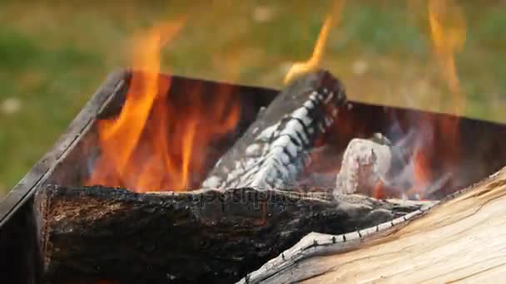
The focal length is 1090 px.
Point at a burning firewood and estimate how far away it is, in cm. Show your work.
Location: (281, 135)
Endpoints: (205, 187), (338, 80)
Apparent span = sqrt((338 - 205)^2 + (187 - 80)^2) = 171 px
Physical span: about 19.0 cm
Distance from the camera = focal length * physical span / apparent span = 1090 * 19.0 / 171 = 121.1 cm
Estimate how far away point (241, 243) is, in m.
0.994
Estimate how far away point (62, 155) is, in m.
1.147
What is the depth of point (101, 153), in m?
1.207
